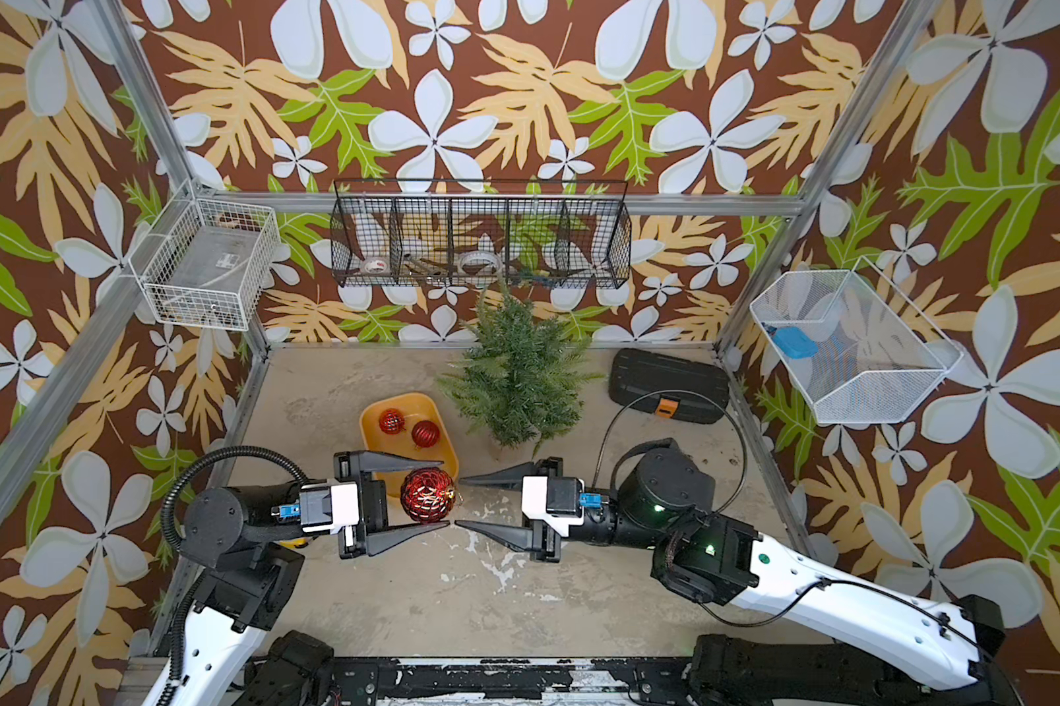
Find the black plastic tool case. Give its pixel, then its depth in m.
(636, 376), 1.101 m
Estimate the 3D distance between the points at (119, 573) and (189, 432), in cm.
29.5
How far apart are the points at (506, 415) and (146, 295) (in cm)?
60.6
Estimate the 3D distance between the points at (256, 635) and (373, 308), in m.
0.840
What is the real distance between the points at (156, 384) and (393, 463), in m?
0.610
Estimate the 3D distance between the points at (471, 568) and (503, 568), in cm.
5.8
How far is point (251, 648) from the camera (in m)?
0.470
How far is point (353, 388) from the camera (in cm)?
114.8
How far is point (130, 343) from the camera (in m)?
0.782
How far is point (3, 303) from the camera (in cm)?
56.2
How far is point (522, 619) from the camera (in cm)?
82.7
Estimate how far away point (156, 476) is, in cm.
84.7
